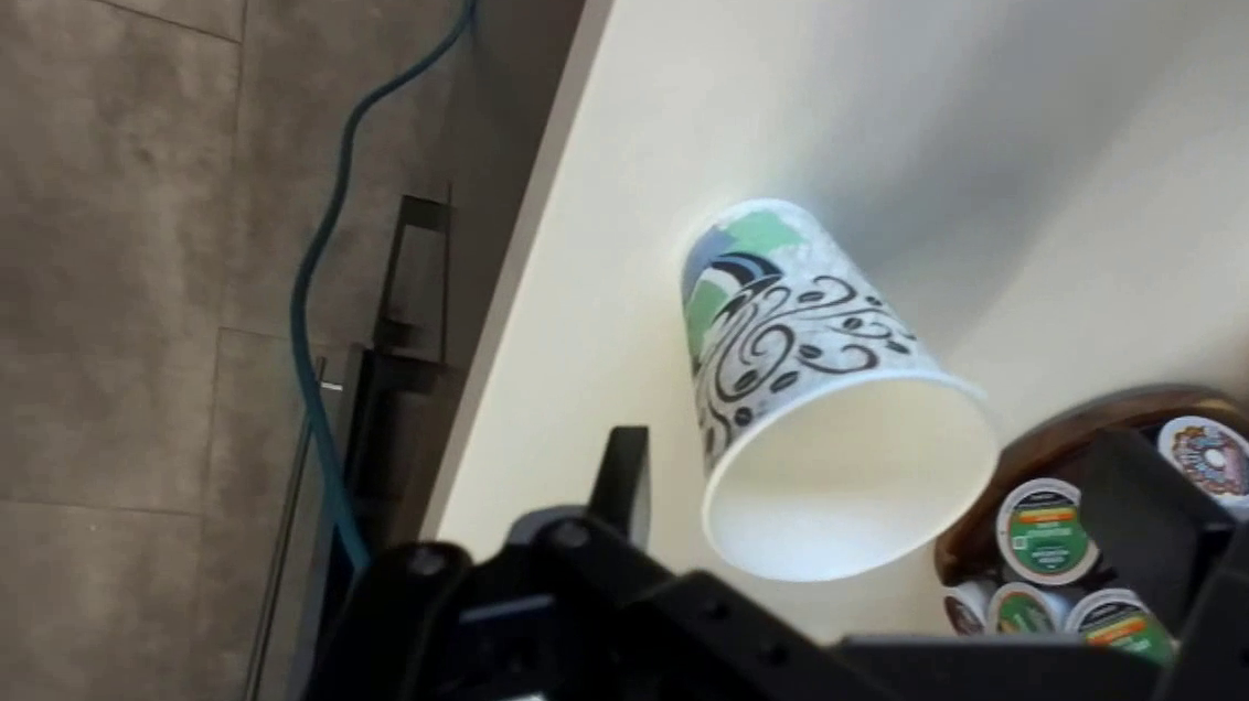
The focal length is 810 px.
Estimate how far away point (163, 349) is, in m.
1.331
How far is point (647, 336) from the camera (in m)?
0.321
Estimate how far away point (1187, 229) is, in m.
0.344
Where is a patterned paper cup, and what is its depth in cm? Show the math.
Position in the image: (851, 444)
Opposite edges: (683, 298), (919, 545)
Size in pixels = √((919 - 683)² + (545 - 298)²) = 342 px
Real size ≈ 11.1 cm
Depth = focal length · real size / size in pixels = 810 · 11.1 / 342 = 26.3 cm
